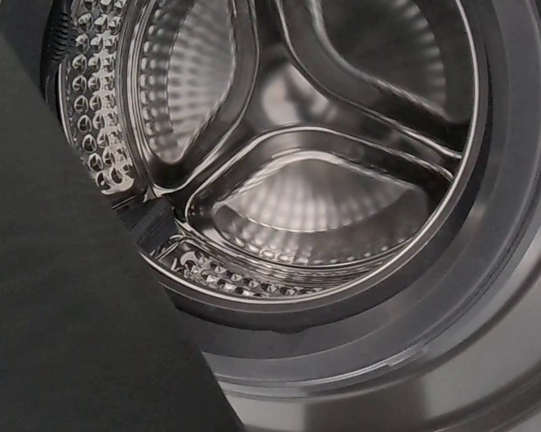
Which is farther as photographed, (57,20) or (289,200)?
(289,200)

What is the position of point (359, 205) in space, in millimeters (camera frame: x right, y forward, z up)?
(114, 445, 15)

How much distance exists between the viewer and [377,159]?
414 millimetres

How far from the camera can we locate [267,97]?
16.35 inches

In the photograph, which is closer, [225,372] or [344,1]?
[225,372]

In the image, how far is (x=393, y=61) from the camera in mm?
381

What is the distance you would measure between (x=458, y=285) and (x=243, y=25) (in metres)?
0.377

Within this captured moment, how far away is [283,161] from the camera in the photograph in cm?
45.1

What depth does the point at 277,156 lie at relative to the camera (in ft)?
1.473

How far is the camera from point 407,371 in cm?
16.1

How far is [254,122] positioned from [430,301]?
33.7cm

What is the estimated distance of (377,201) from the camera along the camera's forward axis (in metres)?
0.436

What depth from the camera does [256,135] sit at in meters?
0.439

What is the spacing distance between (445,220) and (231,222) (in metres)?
0.356

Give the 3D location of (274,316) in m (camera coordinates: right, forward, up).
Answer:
(0.005, 0.240, -0.071)

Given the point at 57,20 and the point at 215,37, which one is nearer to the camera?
the point at 57,20

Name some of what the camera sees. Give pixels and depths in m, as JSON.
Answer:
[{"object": "bare drum", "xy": [304, 102], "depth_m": 0.408}]

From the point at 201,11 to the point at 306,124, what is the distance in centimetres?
20.8
